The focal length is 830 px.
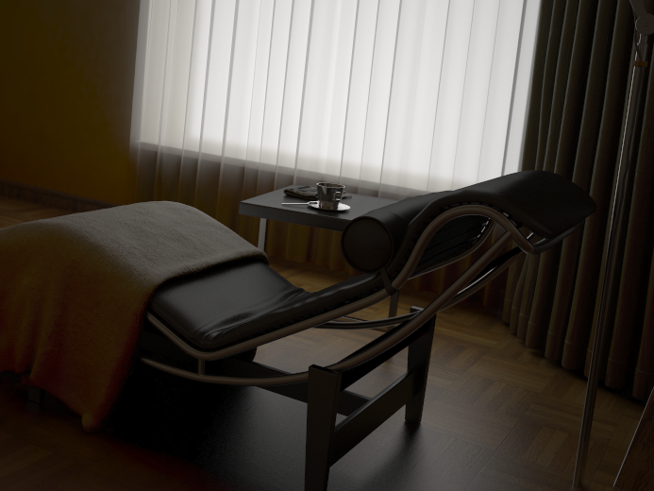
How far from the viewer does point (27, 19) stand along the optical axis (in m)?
4.78

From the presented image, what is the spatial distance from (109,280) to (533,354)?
173cm

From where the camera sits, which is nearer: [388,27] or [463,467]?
[463,467]

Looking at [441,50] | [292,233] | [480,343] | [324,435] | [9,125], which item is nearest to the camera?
[324,435]

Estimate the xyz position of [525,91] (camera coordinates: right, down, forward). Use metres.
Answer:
(0.82, -0.64, 3.43)

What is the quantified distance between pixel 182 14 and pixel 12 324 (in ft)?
7.48

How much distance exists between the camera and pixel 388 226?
184 centimetres

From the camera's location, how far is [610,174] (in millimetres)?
2897

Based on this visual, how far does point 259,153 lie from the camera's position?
409cm

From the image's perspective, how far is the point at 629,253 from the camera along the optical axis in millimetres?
2810

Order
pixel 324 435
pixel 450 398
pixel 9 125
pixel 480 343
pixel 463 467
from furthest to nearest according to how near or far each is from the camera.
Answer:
pixel 9 125
pixel 480 343
pixel 450 398
pixel 463 467
pixel 324 435

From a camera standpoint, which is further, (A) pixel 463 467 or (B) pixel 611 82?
(B) pixel 611 82

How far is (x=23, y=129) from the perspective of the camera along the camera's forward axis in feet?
16.2

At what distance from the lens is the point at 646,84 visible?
9.02 ft

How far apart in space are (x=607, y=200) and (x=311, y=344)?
1.15 m

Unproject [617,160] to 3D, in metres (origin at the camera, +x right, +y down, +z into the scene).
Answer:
(0.97, -0.29, 2.83)

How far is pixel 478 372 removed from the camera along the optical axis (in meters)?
2.98

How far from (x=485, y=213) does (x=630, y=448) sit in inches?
54.1

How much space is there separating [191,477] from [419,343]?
30.2 inches

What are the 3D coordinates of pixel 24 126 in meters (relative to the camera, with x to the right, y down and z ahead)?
(-1.83, -0.71, 4.92)

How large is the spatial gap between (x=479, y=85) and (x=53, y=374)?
214 cm

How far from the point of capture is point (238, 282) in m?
2.43

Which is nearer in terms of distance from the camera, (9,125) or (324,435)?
(324,435)
